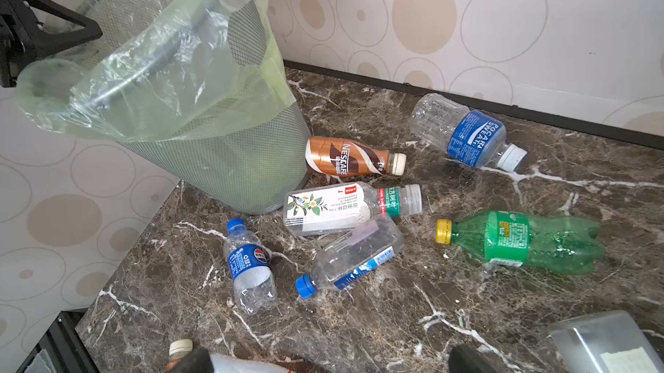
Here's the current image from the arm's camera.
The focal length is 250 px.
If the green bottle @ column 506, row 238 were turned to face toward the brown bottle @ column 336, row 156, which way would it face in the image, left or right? left
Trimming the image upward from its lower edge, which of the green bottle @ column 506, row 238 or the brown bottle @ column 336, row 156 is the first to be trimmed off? the green bottle
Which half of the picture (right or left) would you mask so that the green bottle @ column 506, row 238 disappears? right
